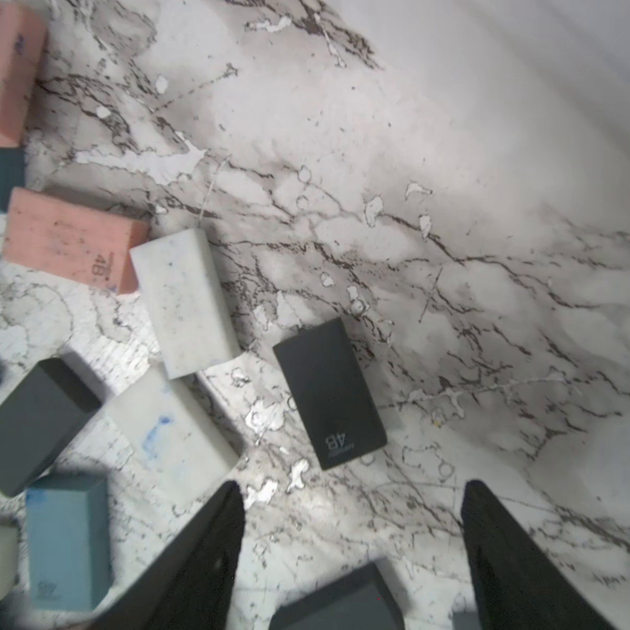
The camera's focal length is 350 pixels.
Question: Counting the dark eraser at (37,421) and the black eraser at (355,602), how many lie further right in the image than the black eraser at (355,602): one or none?
Answer: None.

Question: Suppose a caption reads 'the dark eraser at (37,421) appears on the right side of the black eraser at (355,602)'. Is the caption in error?
Answer: Yes.

